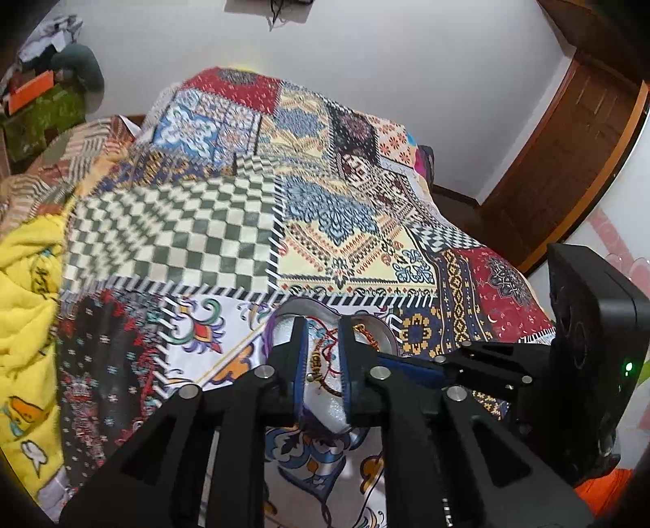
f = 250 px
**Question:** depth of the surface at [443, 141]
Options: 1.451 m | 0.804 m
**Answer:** 1.451 m

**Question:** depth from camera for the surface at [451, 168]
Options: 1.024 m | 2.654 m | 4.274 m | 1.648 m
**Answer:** 1.648 m

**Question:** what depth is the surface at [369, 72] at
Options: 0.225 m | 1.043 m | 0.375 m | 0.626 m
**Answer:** 1.043 m

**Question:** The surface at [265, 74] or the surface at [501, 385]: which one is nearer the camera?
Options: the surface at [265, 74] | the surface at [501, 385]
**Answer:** the surface at [501, 385]

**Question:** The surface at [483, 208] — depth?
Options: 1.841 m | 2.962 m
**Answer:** 1.841 m

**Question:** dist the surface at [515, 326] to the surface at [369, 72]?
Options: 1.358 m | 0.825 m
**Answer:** 1.358 m

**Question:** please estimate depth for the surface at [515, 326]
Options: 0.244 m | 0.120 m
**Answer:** 0.244 m

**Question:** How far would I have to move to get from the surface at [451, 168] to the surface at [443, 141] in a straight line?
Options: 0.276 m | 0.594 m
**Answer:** 0.276 m

